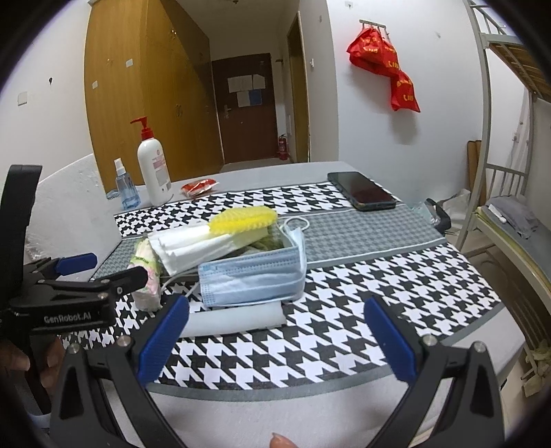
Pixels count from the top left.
the blue face mask at (251, 278) depth	17.7 centimeters
estimated depth of the pale foam roll at (234, 319)	15.6 centimeters
far object the houndstooth table at (395, 275) vs the spot at pixel (393, 353)	The houndstooth table at (395, 275)
depth reading for the spot at pixel (156, 329)	7.3 centimeters
